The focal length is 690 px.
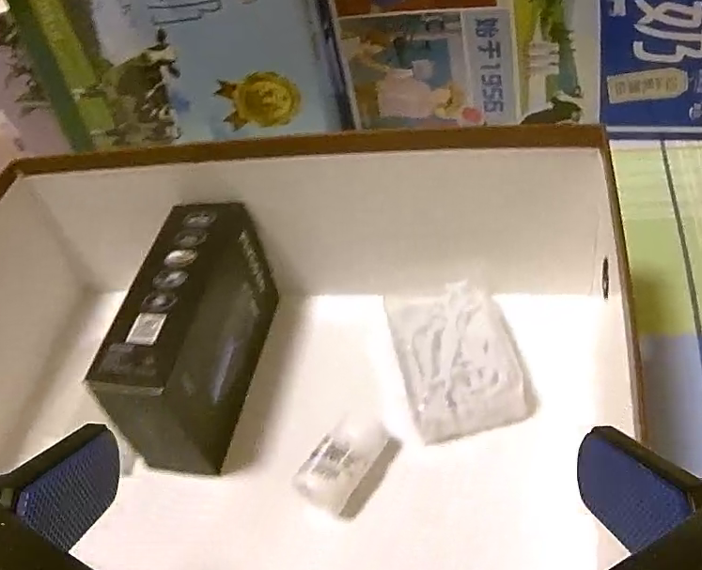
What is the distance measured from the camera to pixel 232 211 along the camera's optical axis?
0.375 metres

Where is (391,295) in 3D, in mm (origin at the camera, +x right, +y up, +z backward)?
(24, -6, -418)

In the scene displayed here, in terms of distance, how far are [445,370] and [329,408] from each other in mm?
69

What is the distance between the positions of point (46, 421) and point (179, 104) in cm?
23.7

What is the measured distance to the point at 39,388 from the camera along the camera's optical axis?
41.5cm

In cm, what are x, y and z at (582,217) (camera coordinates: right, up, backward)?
(11.9, 3.4, -34.7)

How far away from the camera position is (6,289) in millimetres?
392

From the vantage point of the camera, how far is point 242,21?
1.408 ft

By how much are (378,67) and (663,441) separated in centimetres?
31.9

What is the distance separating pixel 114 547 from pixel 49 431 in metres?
0.099

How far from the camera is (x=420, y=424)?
33.8cm

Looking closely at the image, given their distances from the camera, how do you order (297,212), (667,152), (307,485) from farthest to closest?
(667,152) > (297,212) > (307,485)

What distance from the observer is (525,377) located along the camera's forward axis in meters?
0.364

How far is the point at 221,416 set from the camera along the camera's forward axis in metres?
0.354

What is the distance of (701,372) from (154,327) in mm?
282

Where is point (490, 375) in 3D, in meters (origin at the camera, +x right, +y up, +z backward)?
(0.068, -0.044, -0.338)

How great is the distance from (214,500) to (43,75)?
12.93 inches

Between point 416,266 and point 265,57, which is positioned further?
point 265,57

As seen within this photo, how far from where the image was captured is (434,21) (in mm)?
453

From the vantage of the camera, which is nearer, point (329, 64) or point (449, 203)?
point (449, 203)

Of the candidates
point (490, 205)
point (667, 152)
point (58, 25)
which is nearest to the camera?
point (490, 205)

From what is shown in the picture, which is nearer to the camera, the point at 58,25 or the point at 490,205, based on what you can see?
the point at 490,205

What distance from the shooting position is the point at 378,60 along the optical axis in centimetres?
48.4
